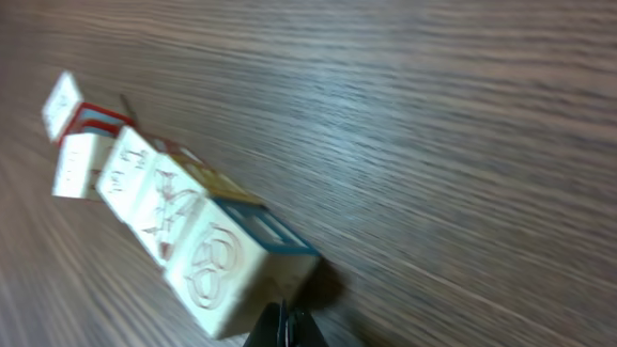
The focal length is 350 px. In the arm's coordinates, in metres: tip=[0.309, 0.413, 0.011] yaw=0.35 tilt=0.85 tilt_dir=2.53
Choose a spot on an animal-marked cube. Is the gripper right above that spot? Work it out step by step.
Animal-marked cube: pixel (243, 263)
Going straight down, the gripper lands at: (319, 313)
Gap right in the image ≈ -0.006 m
Gap up in the image ≈ 0.014 m
Image right, in the arm's axes = (cos(yaw), sin(yaw)) = (cos(0.35), sin(0.35)) = (0.939, 0.343)
Image up, in the arm's axes = (-sin(yaw), cos(yaw)) = (-0.343, 0.939)
Move = gap right × image right + gap up × image up = -0.006 × (0.939, 0.343) + 0.014 × (-0.343, 0.939) = (-0.010, 0.011) m
New position = tip + move = (0.309, 0.413) + (-0.010, 0.011) = (0.299, 0.424) m
Length of the move = √((-0.010)² + 0.011²) = 0.015 m
Lined up (within 0.02 m)? 0.015 < 0.02, so yes
